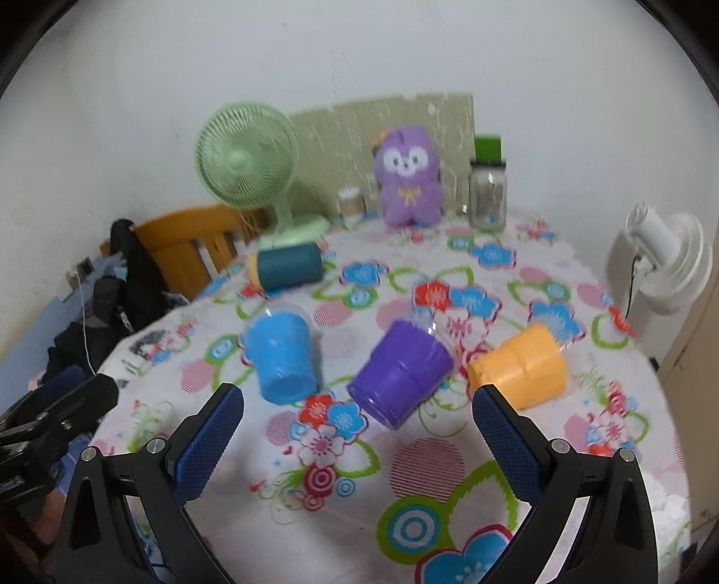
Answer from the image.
point column 457, row 470 distance from lens: 177 millimeters.
point column 475, row 305 distance from lens: 322 millimeters.
point column 296, row 298 distance from lens: 408 millimeters.
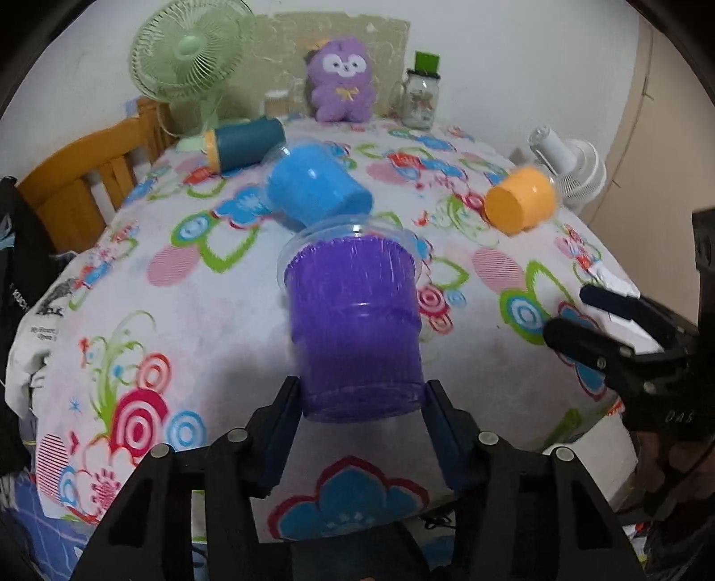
point column 531, row 115 distance from lens: 600 millimeters.
point column 206, row 209 distance from lens: 250 millimeters.
point column 223, row 354 distance from lens: 154 millimeters.
